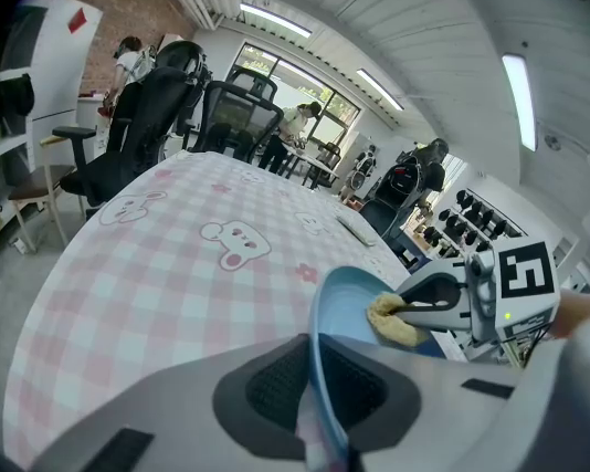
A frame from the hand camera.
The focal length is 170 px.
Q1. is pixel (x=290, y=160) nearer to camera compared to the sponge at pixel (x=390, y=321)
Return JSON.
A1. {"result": false}

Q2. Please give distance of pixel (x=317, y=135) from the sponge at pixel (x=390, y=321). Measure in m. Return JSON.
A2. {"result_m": 4.77}

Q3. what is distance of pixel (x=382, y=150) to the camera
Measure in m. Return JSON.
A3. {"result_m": 3.91}

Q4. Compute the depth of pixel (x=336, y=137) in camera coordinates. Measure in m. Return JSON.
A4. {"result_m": 4.07}

